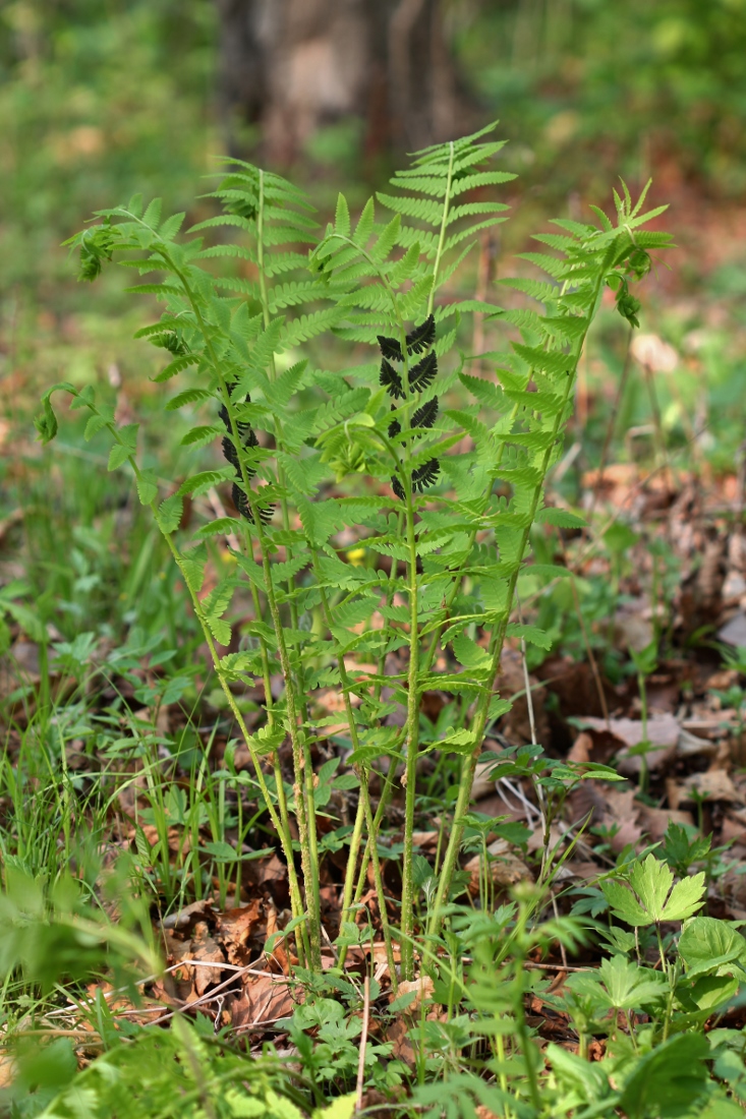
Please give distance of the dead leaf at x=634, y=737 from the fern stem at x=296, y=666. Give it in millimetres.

approx 443 millimetres

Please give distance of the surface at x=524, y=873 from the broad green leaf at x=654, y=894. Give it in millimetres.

approx 148 millimetres

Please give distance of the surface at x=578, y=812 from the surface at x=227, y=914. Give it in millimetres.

approx 324 millimetres

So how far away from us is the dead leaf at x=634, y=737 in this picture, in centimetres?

The dead leaf at x=634, y=737 sits about 129.3 centimetres away.

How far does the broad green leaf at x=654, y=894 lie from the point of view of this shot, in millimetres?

Around 969 millimetres.

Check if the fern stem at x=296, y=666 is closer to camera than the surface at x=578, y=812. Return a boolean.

True

